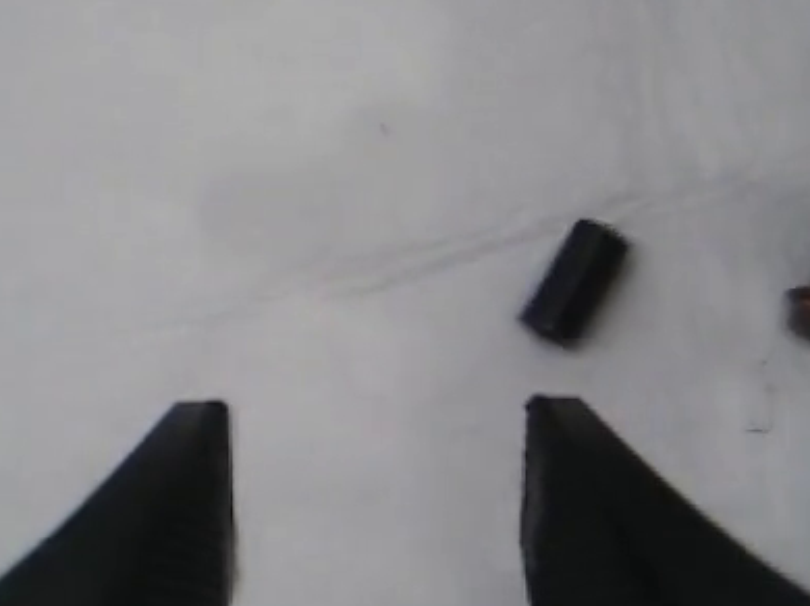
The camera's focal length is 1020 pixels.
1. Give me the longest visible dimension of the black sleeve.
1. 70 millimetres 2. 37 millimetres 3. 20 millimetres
2
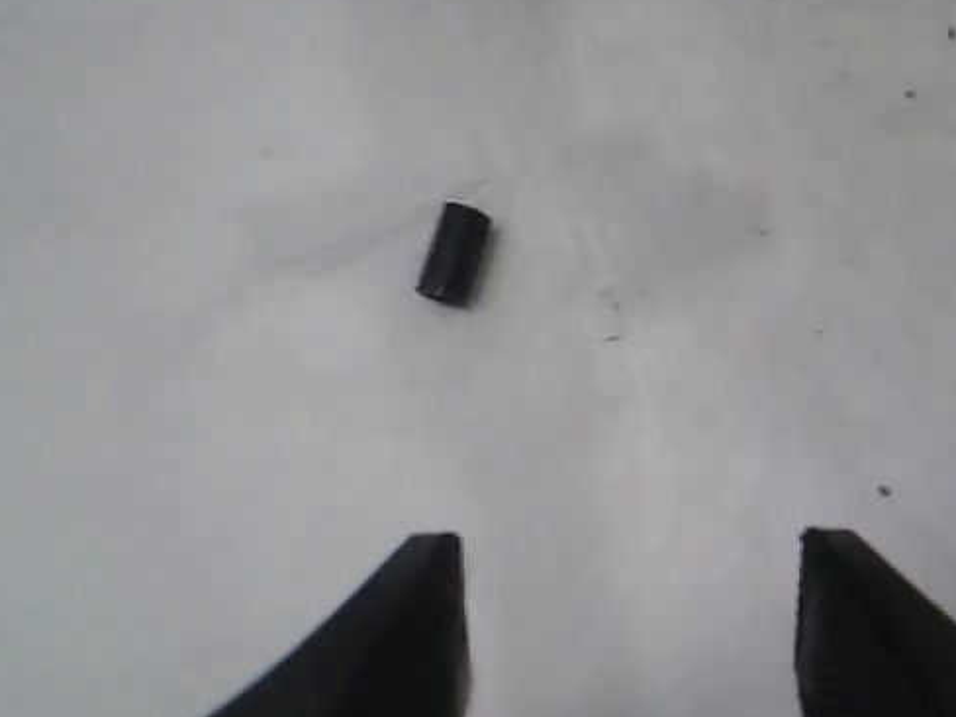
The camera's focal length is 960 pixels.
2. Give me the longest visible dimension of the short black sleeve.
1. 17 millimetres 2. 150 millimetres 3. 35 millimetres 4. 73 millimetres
3
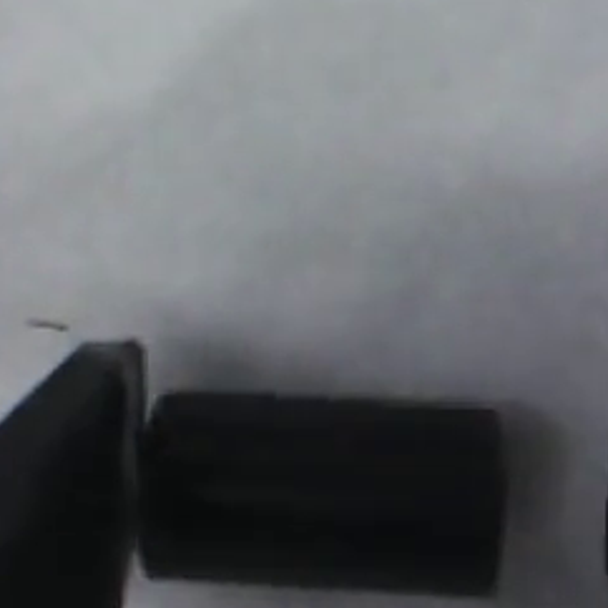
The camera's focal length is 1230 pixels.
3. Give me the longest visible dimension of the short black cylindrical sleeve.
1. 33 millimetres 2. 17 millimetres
1
